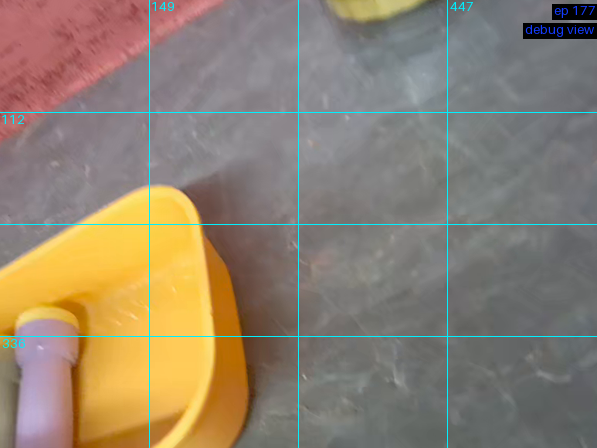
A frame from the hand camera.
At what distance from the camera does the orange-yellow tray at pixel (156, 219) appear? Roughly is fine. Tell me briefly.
It's roughly 33 cm from the lens.
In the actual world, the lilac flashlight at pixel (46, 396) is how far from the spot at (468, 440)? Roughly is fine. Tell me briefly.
Approximately 24 cm.
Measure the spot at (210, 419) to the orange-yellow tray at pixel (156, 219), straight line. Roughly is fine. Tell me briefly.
Approximately 14 cm.
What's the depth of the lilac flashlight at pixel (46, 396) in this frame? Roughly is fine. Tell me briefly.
Close to 30 cm.
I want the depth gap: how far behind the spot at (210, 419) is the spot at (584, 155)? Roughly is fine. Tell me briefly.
Estimated 6 cm.
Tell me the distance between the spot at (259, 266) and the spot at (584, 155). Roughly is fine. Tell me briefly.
17 cm
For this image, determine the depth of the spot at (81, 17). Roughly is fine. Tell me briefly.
53 cm.
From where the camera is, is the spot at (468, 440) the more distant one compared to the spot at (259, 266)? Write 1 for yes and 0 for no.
0
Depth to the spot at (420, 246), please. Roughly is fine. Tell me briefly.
Estimated at 30 cm.
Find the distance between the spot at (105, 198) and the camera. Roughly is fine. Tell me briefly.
Maybe 44 cm.
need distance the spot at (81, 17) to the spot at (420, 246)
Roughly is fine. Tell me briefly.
approx 42 cm
